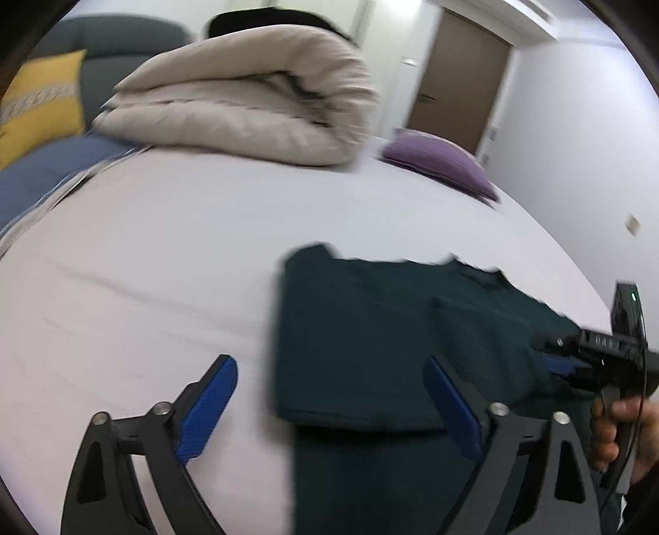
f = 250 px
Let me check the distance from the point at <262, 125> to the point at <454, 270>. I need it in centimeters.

47.5

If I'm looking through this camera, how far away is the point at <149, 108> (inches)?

16.7

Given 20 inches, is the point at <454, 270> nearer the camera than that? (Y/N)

Y

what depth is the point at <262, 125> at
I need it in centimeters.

45.7

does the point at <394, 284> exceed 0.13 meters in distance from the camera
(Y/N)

Y

